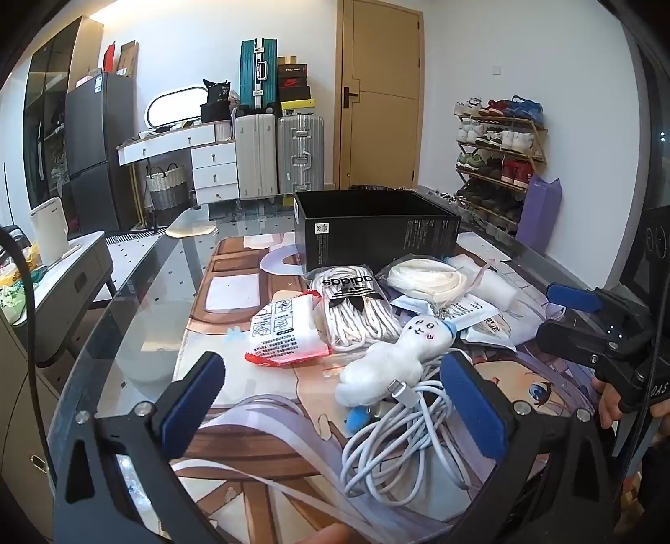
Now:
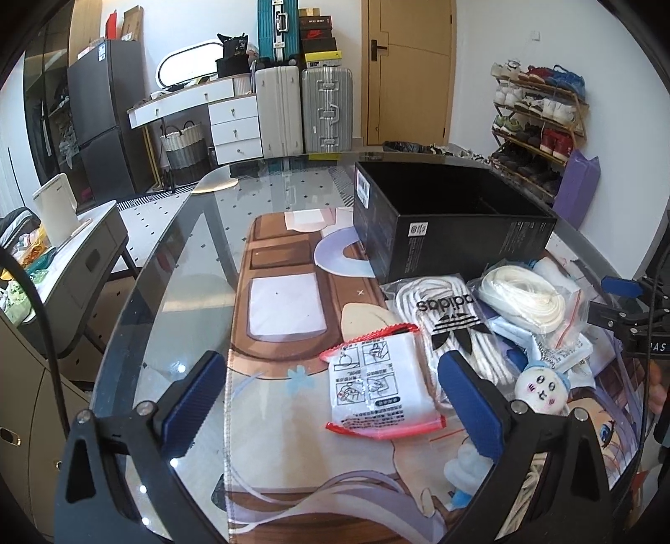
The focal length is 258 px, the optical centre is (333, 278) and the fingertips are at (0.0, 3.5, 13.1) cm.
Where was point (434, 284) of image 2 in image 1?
[341, 270]
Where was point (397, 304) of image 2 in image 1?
[312, 287]
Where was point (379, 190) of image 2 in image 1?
[300, 205]
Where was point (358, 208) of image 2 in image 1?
[296, 228]
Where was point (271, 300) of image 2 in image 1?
[224, 289]
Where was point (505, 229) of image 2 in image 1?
[404, 226]
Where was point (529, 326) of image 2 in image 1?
[425, 296]
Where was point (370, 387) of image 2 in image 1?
[275, 325]
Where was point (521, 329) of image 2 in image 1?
[418, 300]
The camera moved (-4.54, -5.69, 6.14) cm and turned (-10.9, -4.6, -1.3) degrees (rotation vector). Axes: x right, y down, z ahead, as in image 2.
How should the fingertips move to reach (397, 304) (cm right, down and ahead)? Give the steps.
Same point in image 1: (312, 287)
Lens distortion: small
Without the rotation = (312, 287) rotated by (10.9, 4.6, 1.3) degrees = (333, 237)
Shift in y = 237 - 304 = -67 px
Pixels from centre = 237 - 278 = -41 px
Depth = (focal length * move down - pixels from centre * move ahead) / shift = (258 * (-5.69) - (-41) * 6.14) / (-67) = (-1468.02 - (-251.74)) / (-67) = -1216.28 / (-67) = 18.2 cm
Right of the camera = (x - centre x) * depth / focal length = (397 - 333) * 18.2 / 258 = 4.5 cm
Down from the camera = (y - centre y) * depth / focal length = (304 - 278) * 18.2 / 258 = 1.8 cm
Offset = (right, down, depth) - fingertips = (4.5, 1.8, 18.2) - (0.0, 3.5, 13.1) = (4.5, -1.7, 5.1) cm
Between the fingers? no
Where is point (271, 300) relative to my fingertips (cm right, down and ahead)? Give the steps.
Same point in image 1: (224, 289)
Lens distortion: small
Without the rotation = (224, 289) rotated by (10.9, 4.6, 1.3) degrees = (247, 238)
Shift in y = 238 - 300 = -62 px
Pixels from centre = 238 - 278 = -40 px
Depth = (focal length * move down - pixels from centre * move ahead) / shift = (258 * (-5.69) - (-40) * 6.14) / (-62) = (-1468.02 - (-245.6)) / (-62) = -1222.42 / (-62) = 19.7 cm
Right of the camera = (x - centre x) * depth / focal length = (271 - 333) * 19.7 / 258 = -4.7 cm
Down from the camera = (y - centre y) * depth / focal length = (300 - 278) * 19.7 / 258 = 1.7 cm
Offset = (right, down, depth) - fingertips = (-4.7, 1.7, 19.7) - (0.0, 3.5, 13.1) = (-4.7, -1.8, 6.6) cm
Between the fingers? no
